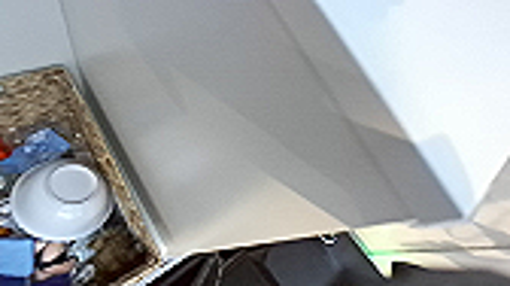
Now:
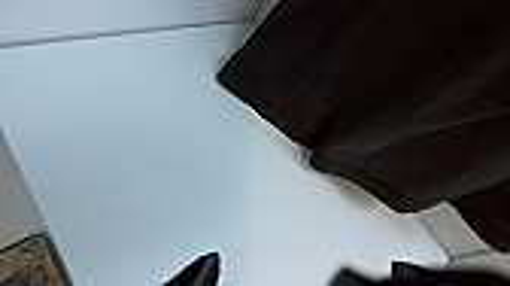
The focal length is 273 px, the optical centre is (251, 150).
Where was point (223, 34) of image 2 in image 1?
out of view
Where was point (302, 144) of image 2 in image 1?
out of view
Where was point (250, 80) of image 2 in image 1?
out of view
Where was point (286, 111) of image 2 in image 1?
out of view
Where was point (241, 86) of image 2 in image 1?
out of view
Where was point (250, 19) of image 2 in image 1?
out of view
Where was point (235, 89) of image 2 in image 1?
out of view
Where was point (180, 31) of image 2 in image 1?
out of view
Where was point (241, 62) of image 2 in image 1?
out of view
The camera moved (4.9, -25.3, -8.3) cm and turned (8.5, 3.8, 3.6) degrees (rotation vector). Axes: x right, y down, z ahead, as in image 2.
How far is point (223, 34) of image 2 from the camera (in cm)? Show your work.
In image 1: out of view, so can't triangulate
Depth by eye ≈ 42.5 cm
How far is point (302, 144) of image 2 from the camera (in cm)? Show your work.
In image 1: out of view, so can't triangulate
Depth by eye ≈ 37.4 cm
